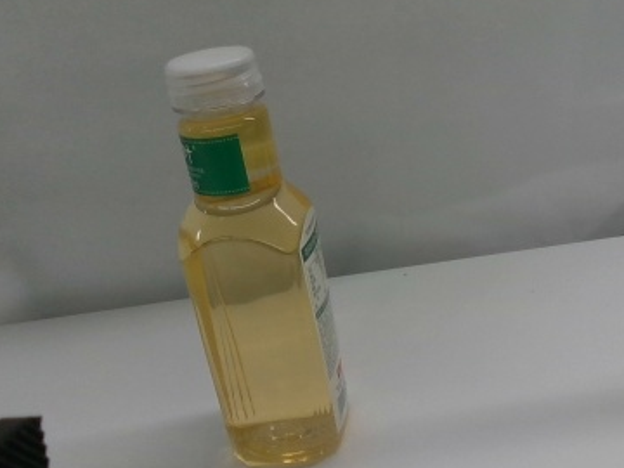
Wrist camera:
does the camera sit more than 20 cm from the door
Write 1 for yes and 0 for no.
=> Door not visible
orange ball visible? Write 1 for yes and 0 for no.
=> 0
So how far away from us is the yellow bottle in this picture?
=> 33.7 cm
